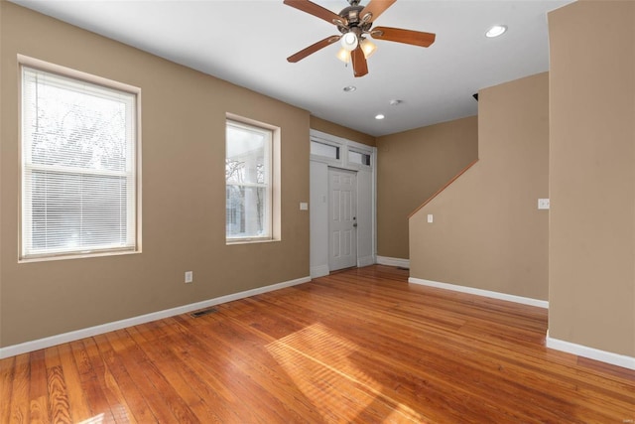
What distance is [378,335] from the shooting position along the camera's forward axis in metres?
2.68

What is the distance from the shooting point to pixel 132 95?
3033 millimetres

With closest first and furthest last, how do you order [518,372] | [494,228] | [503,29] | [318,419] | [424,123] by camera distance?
[318,419] < [518,372] < [503,29] < [494,228] < [424,123]

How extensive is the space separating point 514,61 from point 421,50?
1.19 m

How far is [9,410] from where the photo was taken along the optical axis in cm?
166

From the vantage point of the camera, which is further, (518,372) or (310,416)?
(518,372)

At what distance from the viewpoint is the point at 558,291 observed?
93.3 inches

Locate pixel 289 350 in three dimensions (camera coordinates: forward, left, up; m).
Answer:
(2.40, 0.24, -1.17)

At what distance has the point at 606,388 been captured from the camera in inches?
72.9

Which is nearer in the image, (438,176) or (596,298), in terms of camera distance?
(596,298)

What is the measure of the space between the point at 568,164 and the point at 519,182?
147 centimetres

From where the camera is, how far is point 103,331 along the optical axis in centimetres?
271

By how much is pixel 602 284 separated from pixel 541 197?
5.47 feet

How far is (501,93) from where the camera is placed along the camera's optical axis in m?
3.81

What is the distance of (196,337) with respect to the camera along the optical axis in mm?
2643

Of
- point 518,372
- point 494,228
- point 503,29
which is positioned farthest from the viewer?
point 494,228

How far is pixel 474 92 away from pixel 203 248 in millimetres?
4260

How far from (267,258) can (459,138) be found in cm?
402

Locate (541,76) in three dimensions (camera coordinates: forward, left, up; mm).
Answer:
(3514, -2775, 1674)

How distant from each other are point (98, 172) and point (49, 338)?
1524 mm

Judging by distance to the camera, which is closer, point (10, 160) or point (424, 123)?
point (10, 160)

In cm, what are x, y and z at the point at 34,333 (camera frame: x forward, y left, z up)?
(238, 238, -102)

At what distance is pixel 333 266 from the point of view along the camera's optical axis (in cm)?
554
